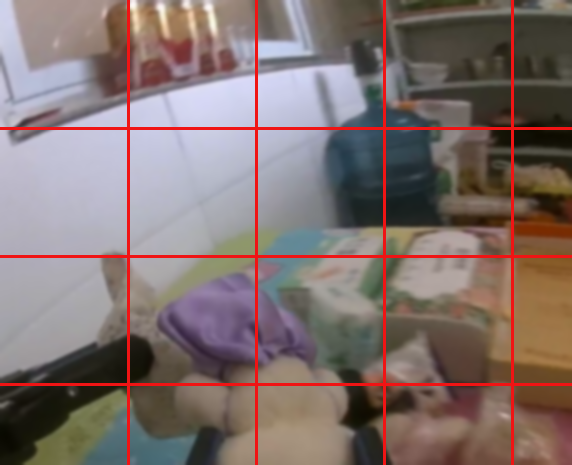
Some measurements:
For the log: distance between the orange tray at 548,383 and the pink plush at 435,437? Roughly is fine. approx. 3 inches
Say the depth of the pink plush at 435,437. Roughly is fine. approx. 7 inches
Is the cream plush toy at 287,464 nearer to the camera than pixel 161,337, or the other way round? the cream plush toy at 287,464
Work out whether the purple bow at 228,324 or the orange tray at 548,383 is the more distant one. the orange tray
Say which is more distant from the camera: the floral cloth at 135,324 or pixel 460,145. pixel 460,145
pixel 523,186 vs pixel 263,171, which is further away pixel 523,186
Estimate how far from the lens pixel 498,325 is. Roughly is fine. approx. 10 inches
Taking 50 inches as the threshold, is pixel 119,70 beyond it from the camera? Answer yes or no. no
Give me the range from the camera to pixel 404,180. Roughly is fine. approx. 42 inches
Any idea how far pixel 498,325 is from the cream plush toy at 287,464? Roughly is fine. approx. 8 inches
